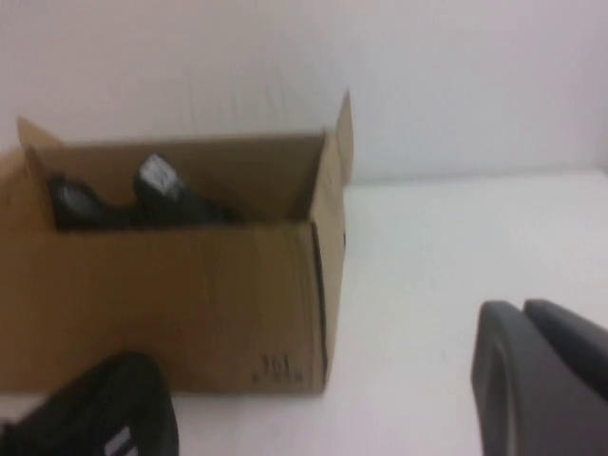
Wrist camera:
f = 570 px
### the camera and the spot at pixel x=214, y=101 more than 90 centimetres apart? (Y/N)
N.

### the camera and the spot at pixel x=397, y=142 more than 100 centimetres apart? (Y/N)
N.

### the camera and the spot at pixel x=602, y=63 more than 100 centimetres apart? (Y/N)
N.

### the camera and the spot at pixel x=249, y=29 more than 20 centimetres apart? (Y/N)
Y.

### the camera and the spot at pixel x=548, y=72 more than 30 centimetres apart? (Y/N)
Y.

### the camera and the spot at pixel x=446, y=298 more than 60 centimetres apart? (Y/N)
N.

